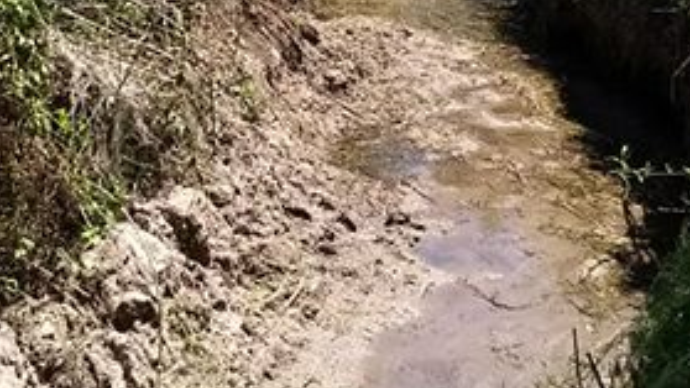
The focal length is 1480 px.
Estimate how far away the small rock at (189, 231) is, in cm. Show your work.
Edges: (170, 190), (211, 263)
Real size ≈ 32.4 cm
Size in pixels = √((211 − 170)² + (263 − 190)²) = 84 px
Depth = focal length × real size / size in pixels = 1480 × 32.4 / 84 = 570.9 cm
